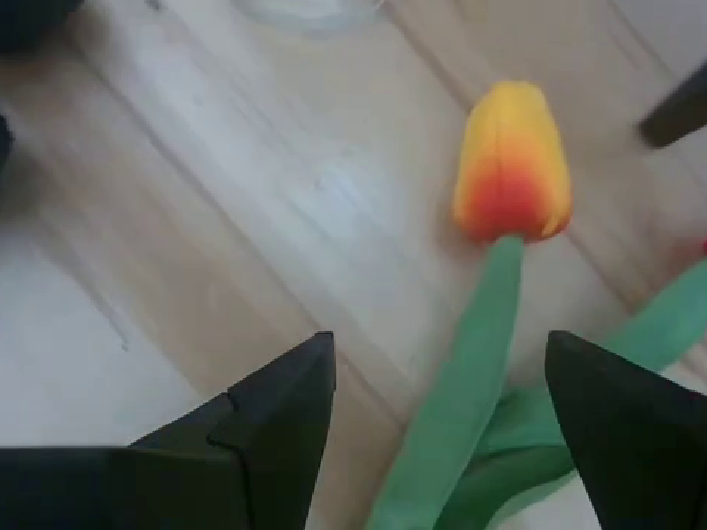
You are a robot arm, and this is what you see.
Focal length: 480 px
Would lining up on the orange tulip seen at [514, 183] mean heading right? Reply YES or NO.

YES

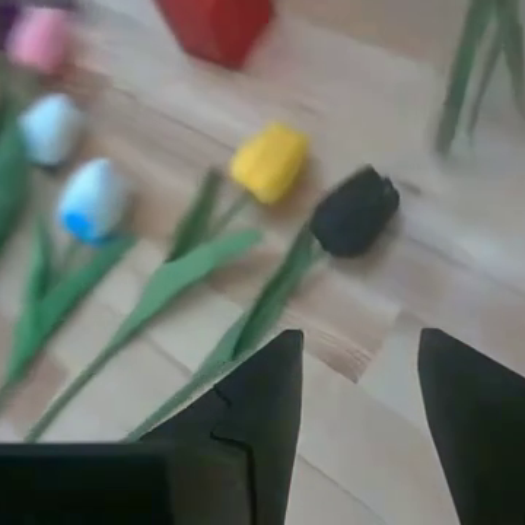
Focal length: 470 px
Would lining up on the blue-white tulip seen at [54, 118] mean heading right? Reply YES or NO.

NO

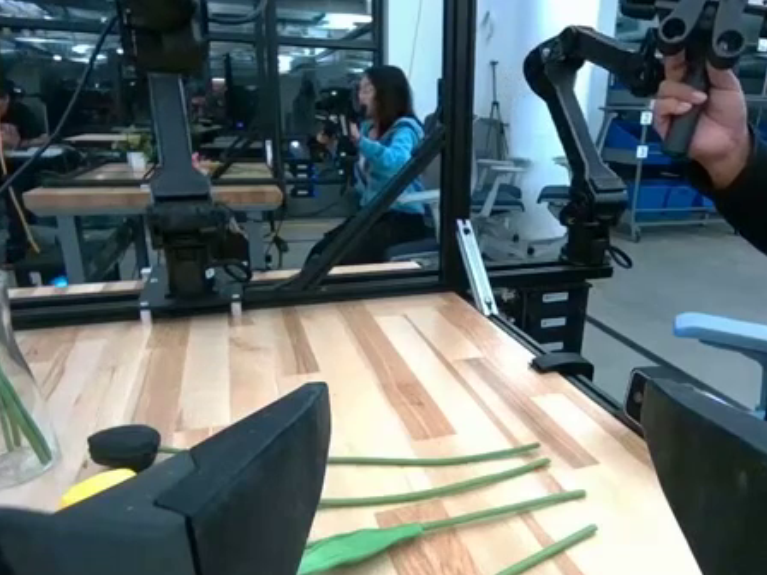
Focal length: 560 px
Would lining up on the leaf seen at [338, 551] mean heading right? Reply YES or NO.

NO

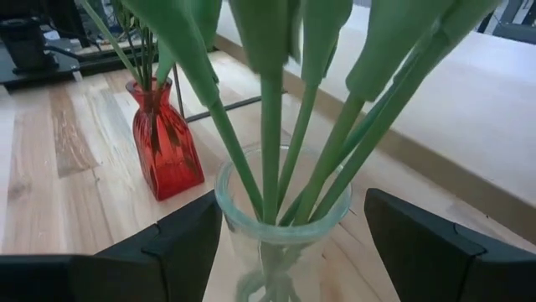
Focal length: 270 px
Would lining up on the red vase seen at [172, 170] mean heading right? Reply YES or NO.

NO

